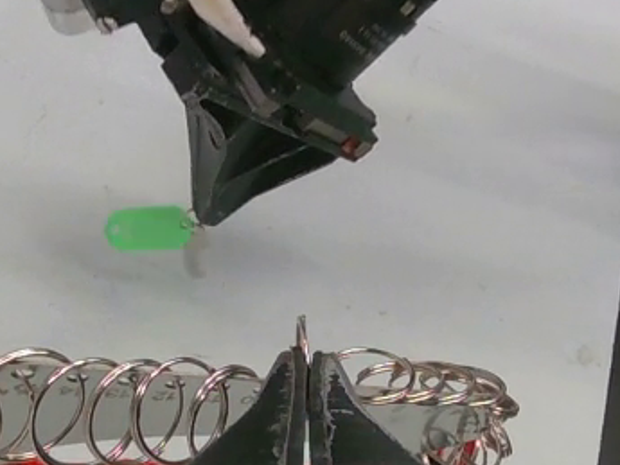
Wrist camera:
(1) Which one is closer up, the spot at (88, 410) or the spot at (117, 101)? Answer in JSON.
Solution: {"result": "spot at (88, 410)"}
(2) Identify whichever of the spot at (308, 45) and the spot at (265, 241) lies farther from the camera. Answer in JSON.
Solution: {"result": "spot at (265, 241)"}
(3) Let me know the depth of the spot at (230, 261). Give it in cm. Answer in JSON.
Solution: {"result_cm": 42.0}
